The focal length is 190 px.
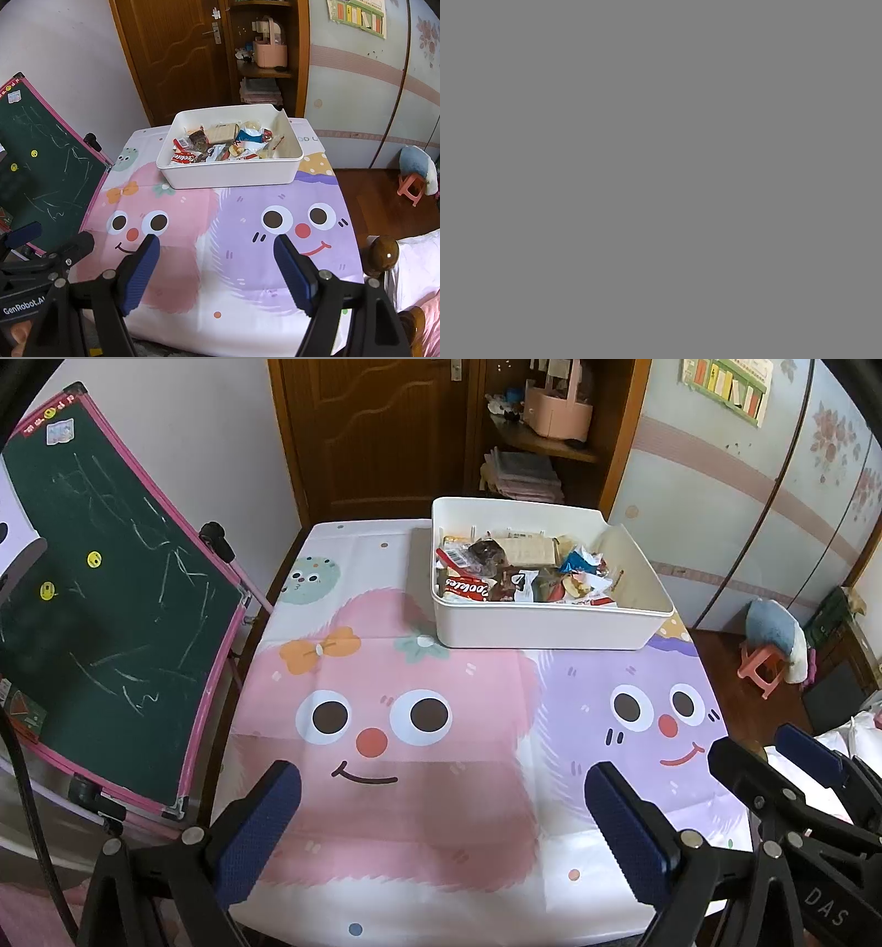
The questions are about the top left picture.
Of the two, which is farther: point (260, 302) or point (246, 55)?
point (246, 55)

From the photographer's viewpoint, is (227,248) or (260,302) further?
(227,248)

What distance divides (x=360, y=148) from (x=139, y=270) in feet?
4.95

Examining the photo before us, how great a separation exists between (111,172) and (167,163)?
0.24 metres

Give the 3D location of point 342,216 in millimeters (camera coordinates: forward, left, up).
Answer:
(336, -268, -78)

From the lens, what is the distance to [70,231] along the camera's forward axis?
510 mm

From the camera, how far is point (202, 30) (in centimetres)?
110.4

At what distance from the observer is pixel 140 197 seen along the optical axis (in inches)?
17.61

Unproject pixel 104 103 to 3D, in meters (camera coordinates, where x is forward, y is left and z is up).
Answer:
(1.068, 0.823, 0.551)

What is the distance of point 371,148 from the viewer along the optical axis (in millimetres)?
1060

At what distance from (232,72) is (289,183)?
1.30m

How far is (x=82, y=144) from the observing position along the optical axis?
64.1cm

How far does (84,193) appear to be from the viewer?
612mm

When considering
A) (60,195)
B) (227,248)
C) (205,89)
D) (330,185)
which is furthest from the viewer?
(205,89)

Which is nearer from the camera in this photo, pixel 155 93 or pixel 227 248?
pixel 227 248

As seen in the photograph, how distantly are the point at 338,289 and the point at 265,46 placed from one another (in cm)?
110.8

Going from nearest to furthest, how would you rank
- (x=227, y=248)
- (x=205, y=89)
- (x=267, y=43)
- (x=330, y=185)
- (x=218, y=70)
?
1. (x=227, y=248)
2. (x=330, y=185)
3. (x=267, y=43)
4. (x=218, y=70)
5. (x=205, y=89)

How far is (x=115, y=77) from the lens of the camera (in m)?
1.15

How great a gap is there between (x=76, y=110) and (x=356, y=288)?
127.8 centimetres

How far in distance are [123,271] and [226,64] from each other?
160.3cm

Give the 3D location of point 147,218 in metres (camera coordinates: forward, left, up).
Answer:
(0.401, 0.167, -0.091)

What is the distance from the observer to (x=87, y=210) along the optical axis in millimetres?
605

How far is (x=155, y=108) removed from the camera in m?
1.67
